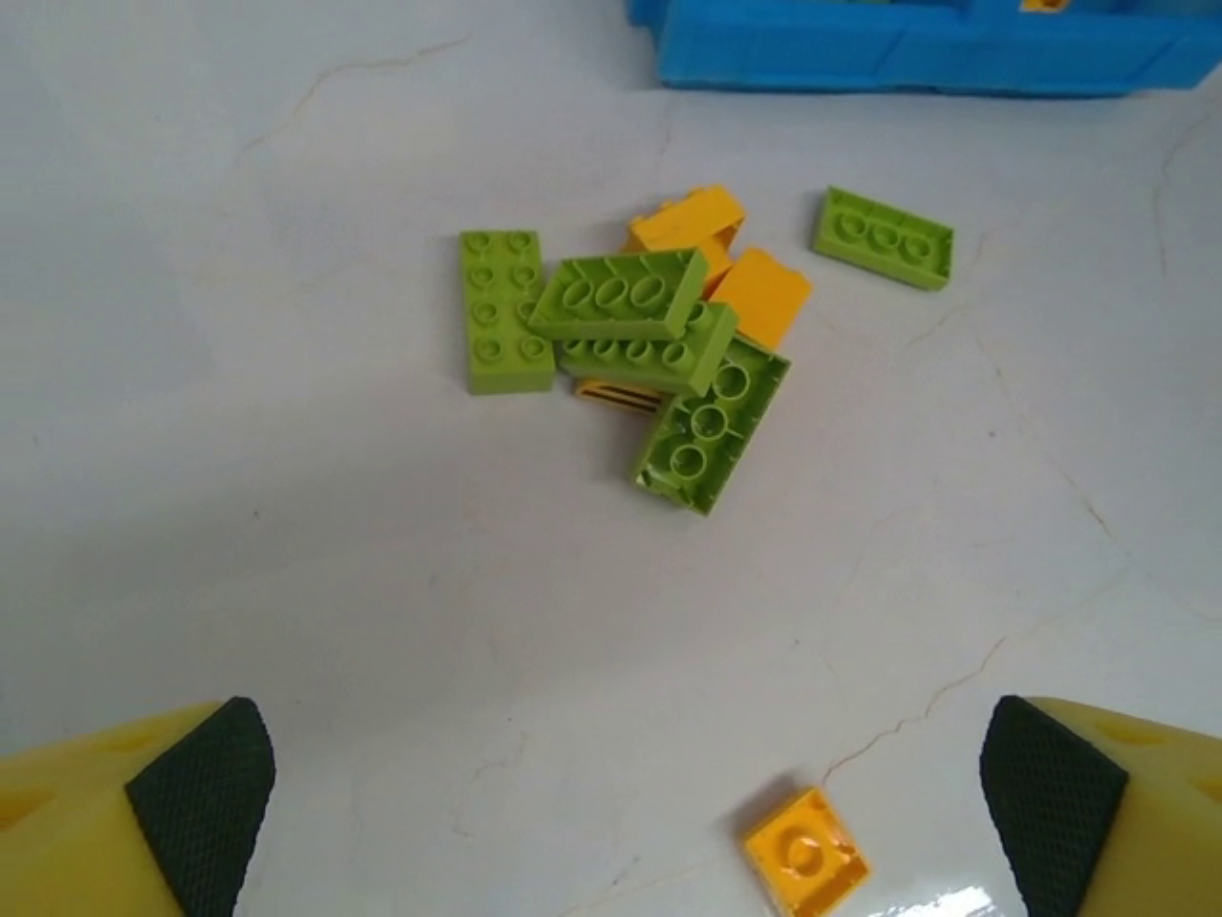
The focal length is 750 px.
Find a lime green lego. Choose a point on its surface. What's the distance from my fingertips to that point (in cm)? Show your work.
Where the fingertips would meet: at (624, 736), depth ≈ 9.4 cm
Lime green lego: at (510, 358), depth ≈ 27.8 cm
Forward = object depth - fingertip depth = 27.8 - 9.4 = 18.4 cm
Right of the fingertips ≈ -3.9 cm
Down from the fingertips ≈ -7.2 cm
Straight-line distance = √(forward² + right² + down²) = √(18.4² + (-3.9)² + (-7.2)²) = 20.1 cm
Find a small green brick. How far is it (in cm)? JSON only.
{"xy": [680, 367], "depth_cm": 24.4}
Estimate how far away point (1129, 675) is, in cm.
29.8
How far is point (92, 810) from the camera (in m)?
0.065
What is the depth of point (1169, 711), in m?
0.295
